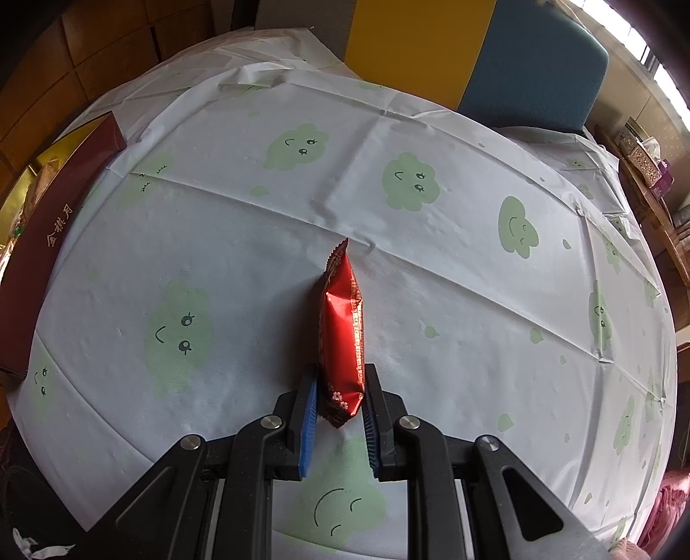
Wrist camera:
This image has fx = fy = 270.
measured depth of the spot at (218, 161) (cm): 17.2
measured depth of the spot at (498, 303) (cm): 14.9
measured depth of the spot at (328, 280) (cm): 11.7
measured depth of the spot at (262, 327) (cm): 13.1
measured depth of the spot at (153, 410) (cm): 10.7
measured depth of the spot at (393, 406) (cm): 8.8
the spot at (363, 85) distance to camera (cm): 23.4
